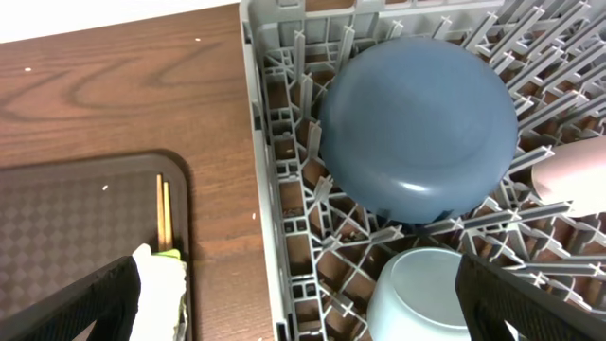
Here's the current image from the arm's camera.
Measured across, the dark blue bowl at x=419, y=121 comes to 181 mm.
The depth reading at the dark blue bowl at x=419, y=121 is 279 mm.
